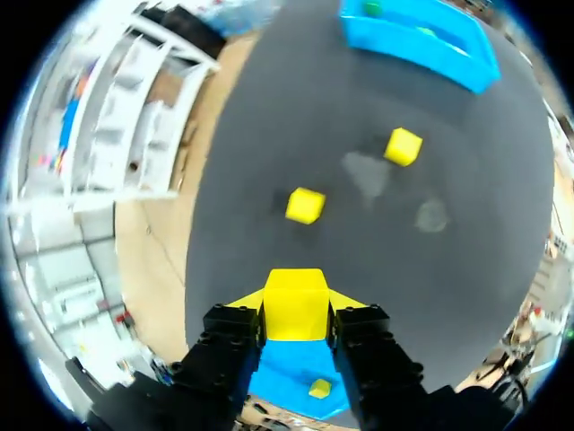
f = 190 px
Operator: What depth does the camera see the point at (x=178, y=309) at? No need to be exact.
Robot: approximately 151 cm
Operator: How much distance separates the camera from the point at (x=213, y=148)? No need to be exact.
Robot: approximately 29 cm
Operator: depth of the point at (x=220, y=260)
No need to be exact.
Robot: approximately 30 cm
Operator: How far is the point at (x=178, y=309) located from the point at (x=198, y=197)? No need to be exact.
Robot: approximately 185 cm
Operator: Judge whether the point at (x=198, y=197) lies more than 80 cm away from the camera. (yes/no)
Robot: no
Operator: Quick one: the point at (x=162, y=113) or the point at (x=419, y=101), which is farther out from the camera?
Robot: the point at (x=162, y=113)
Operator: Tell me the distance from the camera to the point at (x=447, y=192). No need to be exact.
Robot: approximately 18 cm
